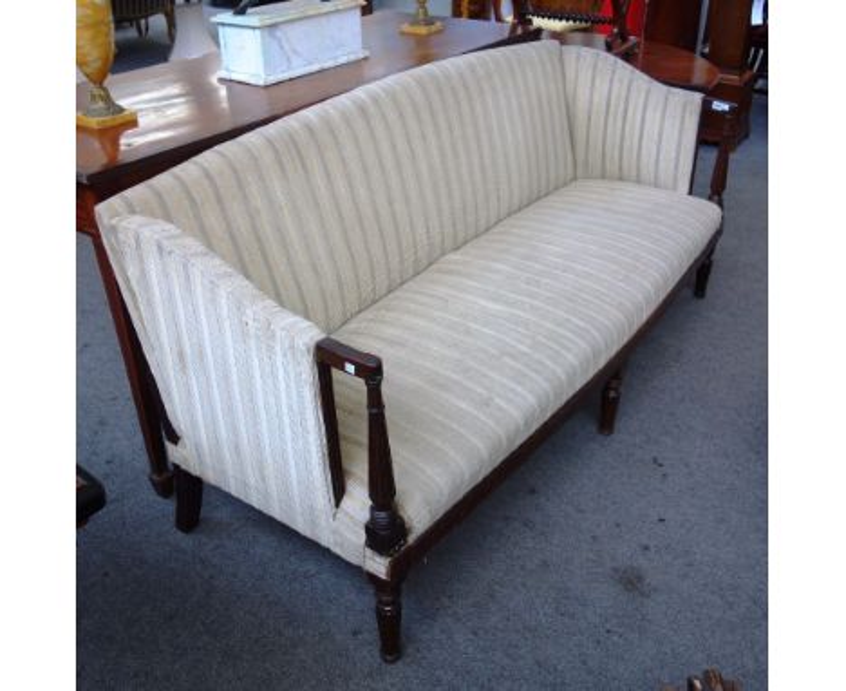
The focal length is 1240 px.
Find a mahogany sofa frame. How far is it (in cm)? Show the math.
Position in the image: (376, 440)
Edges: (181, 527), (734, 114)
Span in pixels = sqrt((734 - 181)^2 + (527 - 114)^2) = 690 px
Actual span ≈ 162.1 cm
Distance from the camera = focal length * actual span / span in pixels = 1240 * 162.1 / 690 = 291.3 cm
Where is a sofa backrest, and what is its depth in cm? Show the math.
Position in the image: (373, 179)
Edges: (105, 230), (564, 114)
Span in pixels = sqrt((564 - 105)^2 + (230 - 114)^2) = 473 px
Actual span ≈ 135.6 cm
Distance from the camera = focal length * actual span / span in pixels = 1240 * 135.6 / 473 = 355.5 cm
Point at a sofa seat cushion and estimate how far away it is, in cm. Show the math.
Position in the image: (507, 337)
Edges: (337, 514), (673, 192)
Span in pixels = sqrt((673 - 337)^2 + (514 - 192)^2) = 465 px
Actual span ≈ 129.6 cm
Distance from the camera = focal length * actual span / span in pixels = 1240 * 129.6 / 465 = 345.6 cm
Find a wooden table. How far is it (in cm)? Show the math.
Position in the image: (206, 123)
Edges: (98, 265), (394, 11)
Span in pixels = sqrt((394 - 98)^2 + (265 - 11)^2) = 390 px
Actual span ≈ 112.7 cm
Distance from the camera = focal length * actual span / span in pixels = 1240 * 112.7 / 390 = 358.3 cm
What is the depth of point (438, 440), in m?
3.024
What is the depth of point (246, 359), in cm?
288.1
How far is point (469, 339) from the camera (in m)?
3.348
